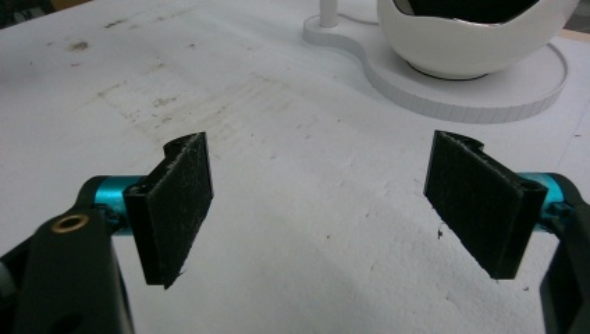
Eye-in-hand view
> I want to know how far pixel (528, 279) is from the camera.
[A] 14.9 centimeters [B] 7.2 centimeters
[A]
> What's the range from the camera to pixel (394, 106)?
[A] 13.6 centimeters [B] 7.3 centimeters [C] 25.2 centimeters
[C]
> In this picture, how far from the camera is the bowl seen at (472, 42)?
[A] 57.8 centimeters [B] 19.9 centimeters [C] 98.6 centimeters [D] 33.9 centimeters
[B]
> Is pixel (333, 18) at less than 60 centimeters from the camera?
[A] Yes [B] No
[A]
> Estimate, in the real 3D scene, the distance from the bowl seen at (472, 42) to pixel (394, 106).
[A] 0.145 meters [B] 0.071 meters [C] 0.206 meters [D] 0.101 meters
[B]
